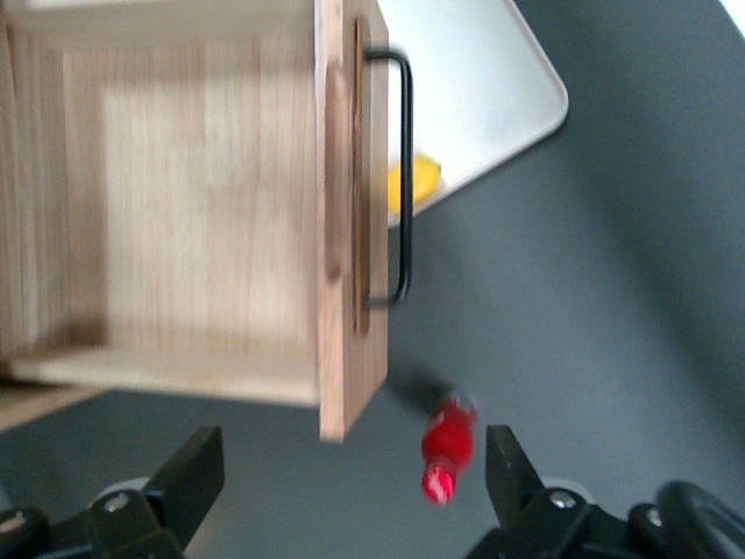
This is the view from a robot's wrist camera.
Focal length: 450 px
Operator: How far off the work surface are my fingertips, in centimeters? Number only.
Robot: 40.8
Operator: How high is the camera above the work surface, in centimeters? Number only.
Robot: 55.2
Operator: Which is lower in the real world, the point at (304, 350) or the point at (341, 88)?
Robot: point at (304, 350)
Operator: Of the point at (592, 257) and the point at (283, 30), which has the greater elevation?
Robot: point at (283, 30)
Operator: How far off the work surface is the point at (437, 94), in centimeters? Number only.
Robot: 0.0
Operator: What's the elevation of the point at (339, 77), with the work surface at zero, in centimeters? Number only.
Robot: 32.6
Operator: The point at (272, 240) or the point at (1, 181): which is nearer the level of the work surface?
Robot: point at (272, 240)
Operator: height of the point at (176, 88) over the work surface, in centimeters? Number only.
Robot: 23.8
